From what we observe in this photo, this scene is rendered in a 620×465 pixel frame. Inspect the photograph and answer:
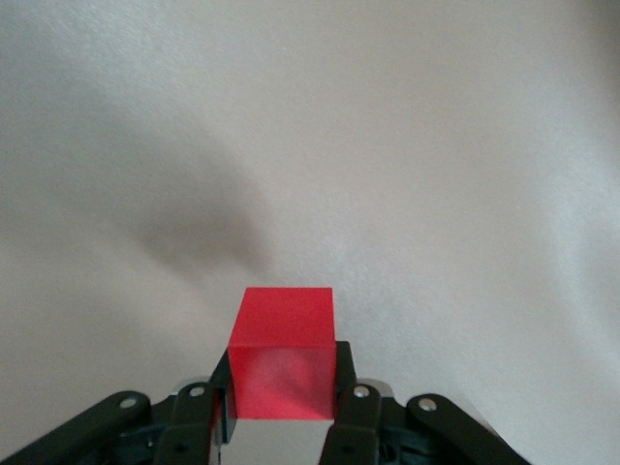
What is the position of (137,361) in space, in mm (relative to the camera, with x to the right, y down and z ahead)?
(-99, 70, 210)

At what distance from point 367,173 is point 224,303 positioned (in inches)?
4.32

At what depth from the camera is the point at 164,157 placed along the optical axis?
18.9 cm

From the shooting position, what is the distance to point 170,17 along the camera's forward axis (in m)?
0.178

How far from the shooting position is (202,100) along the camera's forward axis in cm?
18.7

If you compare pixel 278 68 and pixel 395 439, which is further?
pixel 278 68

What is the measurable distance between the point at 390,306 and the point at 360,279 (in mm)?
29

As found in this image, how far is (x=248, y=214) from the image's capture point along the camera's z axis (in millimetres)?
204

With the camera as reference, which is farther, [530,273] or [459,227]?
[530,273]

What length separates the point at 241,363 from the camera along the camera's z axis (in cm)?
12.5

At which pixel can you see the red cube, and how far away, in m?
(282,353), 0.123 m

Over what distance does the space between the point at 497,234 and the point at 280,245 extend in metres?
0.142

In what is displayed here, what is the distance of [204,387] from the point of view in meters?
0.121

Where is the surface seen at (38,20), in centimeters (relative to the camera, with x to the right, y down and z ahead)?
(-12.3, -9.6, 16.7)

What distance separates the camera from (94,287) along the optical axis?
0.196 meters

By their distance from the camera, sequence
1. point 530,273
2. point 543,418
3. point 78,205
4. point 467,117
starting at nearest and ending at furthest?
point 78,205 → point 467,117 → point 530,273 → point 543,418

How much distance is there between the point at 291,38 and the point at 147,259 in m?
0.137

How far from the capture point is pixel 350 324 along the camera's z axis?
23.3 centimetres
